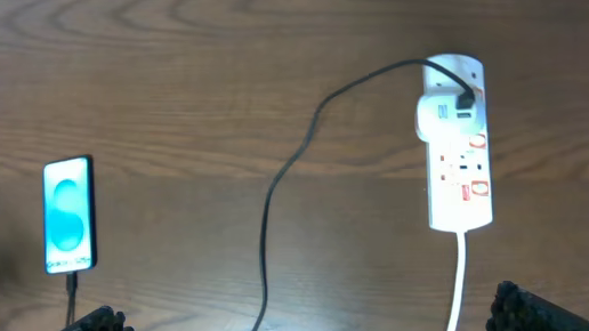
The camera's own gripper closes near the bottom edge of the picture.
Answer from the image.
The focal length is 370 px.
Measured left/right from the fingertips, the white adapter at (451, 128) sits 167 millimeters right.
Measured along the approach axis, the fingertips are short of the white adapter at (451, 128) by 313 millimeters.
